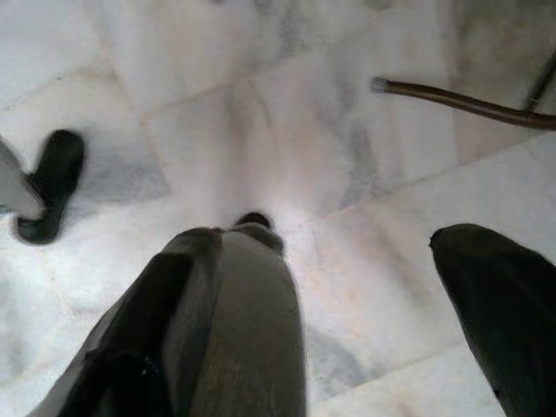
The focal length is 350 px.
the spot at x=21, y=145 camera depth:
57 centimetres
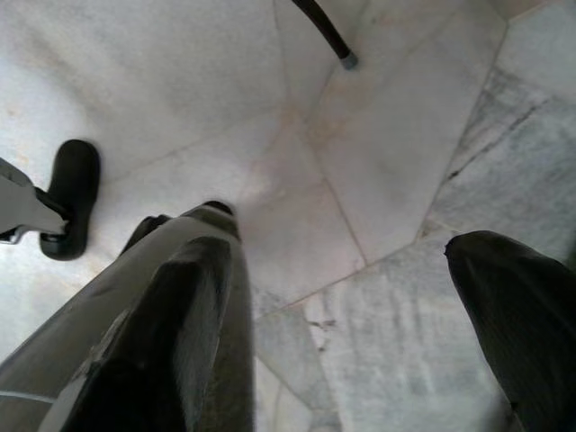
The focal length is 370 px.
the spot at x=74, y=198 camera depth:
56 centimetres
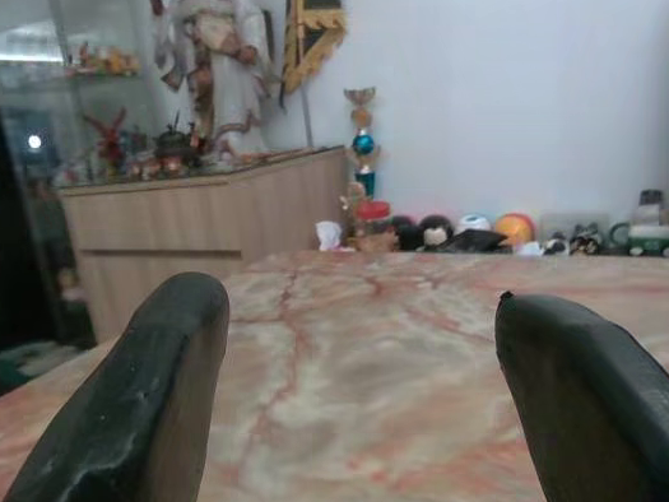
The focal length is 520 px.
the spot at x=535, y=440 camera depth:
9 centimetres
